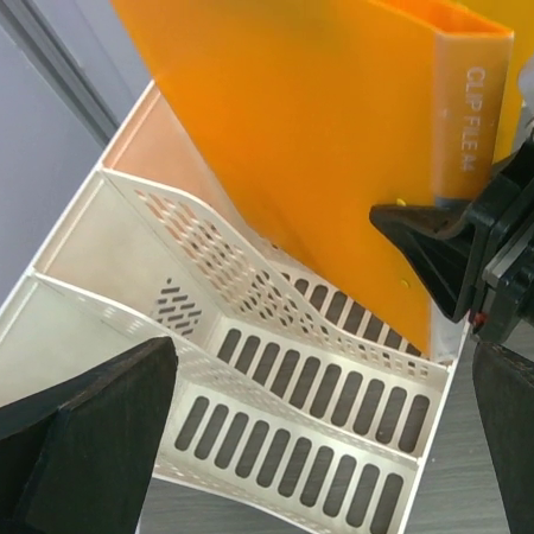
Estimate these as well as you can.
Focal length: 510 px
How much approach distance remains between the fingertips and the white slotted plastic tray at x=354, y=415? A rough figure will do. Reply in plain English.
The axial distance from the jaws to the white slotted plastic tray at x=354, y=415 is 15 cm.

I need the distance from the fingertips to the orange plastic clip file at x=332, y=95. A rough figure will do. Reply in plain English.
The orange plastic clip file at x=332, y=95 is located 15 cm from the end effector's fingertips.

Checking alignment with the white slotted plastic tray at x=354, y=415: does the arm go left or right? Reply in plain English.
For alignment with the white slotted plastic tray at x=354, y=415, the direction of travel is right.

